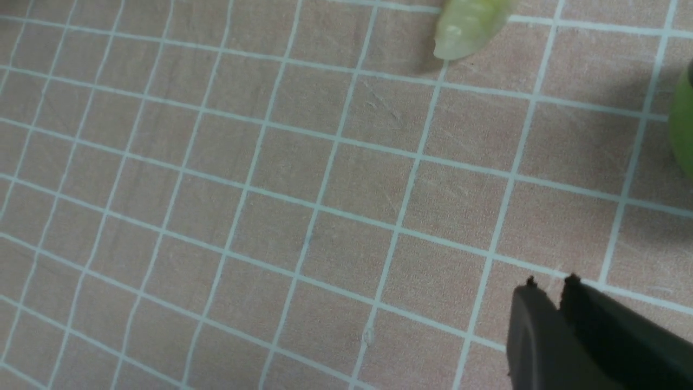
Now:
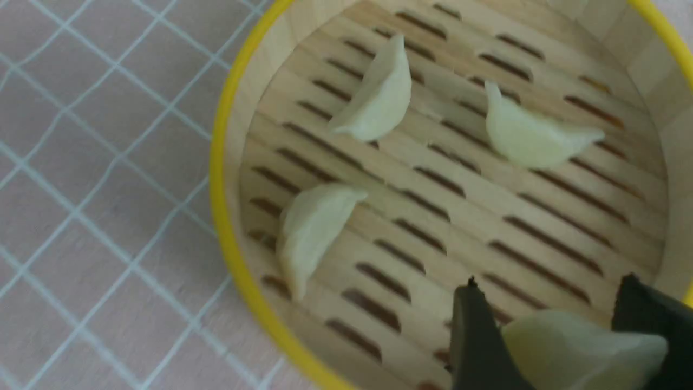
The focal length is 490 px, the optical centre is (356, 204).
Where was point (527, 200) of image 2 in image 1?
out of view
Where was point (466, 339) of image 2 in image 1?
on the gripper
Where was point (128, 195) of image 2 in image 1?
out of view
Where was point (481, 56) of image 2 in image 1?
out of view
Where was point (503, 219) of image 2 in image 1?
out of view
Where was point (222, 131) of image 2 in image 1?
out of view
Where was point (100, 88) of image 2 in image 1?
out of view
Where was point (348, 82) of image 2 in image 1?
out of view
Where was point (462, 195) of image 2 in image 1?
out of view
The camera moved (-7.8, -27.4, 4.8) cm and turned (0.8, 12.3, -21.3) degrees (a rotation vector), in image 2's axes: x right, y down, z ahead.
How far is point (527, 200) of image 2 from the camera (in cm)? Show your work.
In image 1: out of view, so can't triangulate
Depth ≈ 23.5 cm
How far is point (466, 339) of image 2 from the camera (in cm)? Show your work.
In image 1: it moves with the camera, so can't triangulate
Depth ≈ 9.0 cm
